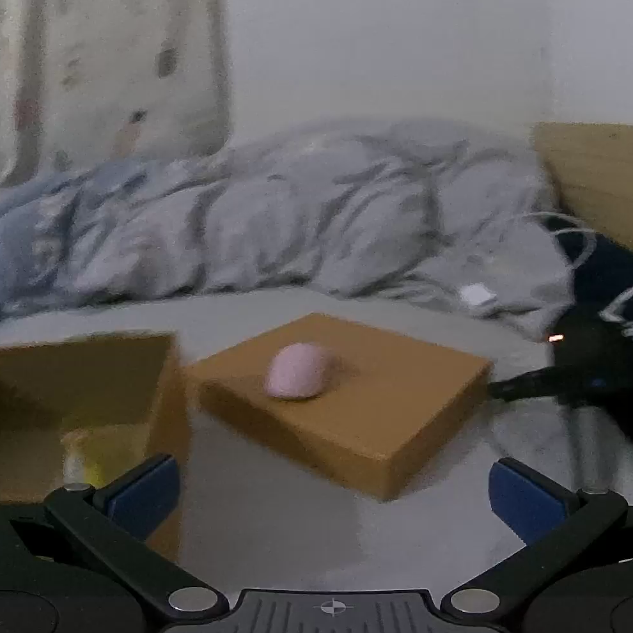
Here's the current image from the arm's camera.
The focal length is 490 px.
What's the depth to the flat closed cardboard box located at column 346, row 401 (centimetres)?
50 centimetres.
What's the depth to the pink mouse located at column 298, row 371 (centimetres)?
51 centimetres.
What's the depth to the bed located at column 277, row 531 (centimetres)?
39 centimetres.
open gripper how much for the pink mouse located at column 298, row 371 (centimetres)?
6 centimetres.
